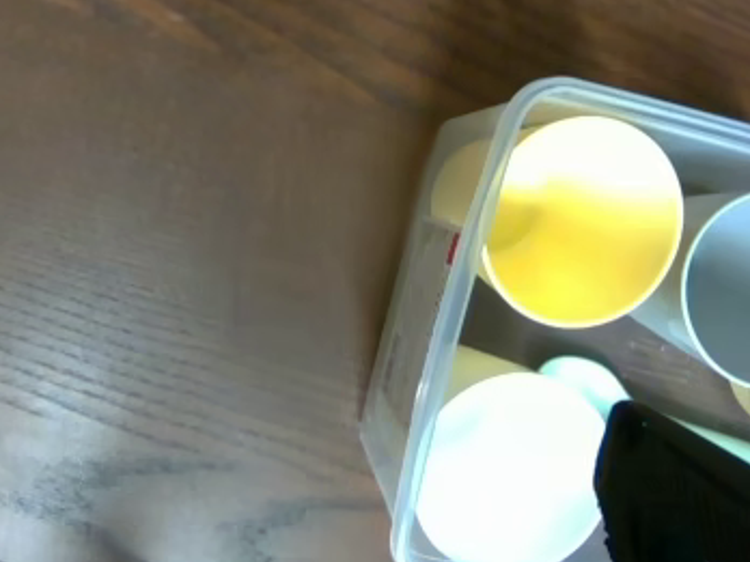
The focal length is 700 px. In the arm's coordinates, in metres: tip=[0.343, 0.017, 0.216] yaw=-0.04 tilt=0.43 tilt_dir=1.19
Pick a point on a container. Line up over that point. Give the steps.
Container: at (733, 158)
Where the gripper would land: (201, 239)
Error right in the image: about 0.192 m
Error up in the image: about 0.039 m
Image right, in the arm's axes = (cos(yaw), sin(yaw)) = (cos(-0.04), sin(-0.04)) = (0.999, -0.040)
Image up, in the arm's axes = (-sin(yaw), cos(yaw)) = (0.040, 0.999)
Move = error right * image right + error up * image up = 0.192 * (0.999, -0.040) + 0.039 * (0.040, 0.999) = (0.193, 0.031) m
Target = tip + move = (0.343, 0.017) + (0.193, 0.031) = (0.536, 0.048) m
Length of the move = sqrt(0.193^2 + 0.031^2) = 0.195 m
Lined up before the move (within 0.02 m)? 0.195 >= 0.02, so no
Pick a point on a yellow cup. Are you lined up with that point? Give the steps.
Yellow cup: at (585, 229)
Where the gripper would land: (201, 239)
Error right in the image: about 0.157 m
Error up in the image: about 0.008 m
Image right, in the arm's axes = (cos(yaw), sin(yaw)) = (cos(-0.04), sin(-0.04)) = (0.999, -0.040)
Image up, in the arm's axes = (-sin(yaw), cos(yaw)) = (0.040, 0.999)
Move = error right * image right + error up * image up = 0.157 * (0.999, -0.040) + 0.008 * (0.040, 0.999) = (0.157, 0.002) m
Target = tip + move = (0.343, 0.017) + (0.157, 0.002) = (0.500, 0.019) m
Length of the move = sqrt(0.157^2 + 0.002^2) = 0.157 m
Lined up (within 0.02 m)? 0.157 >= 0.02, so no
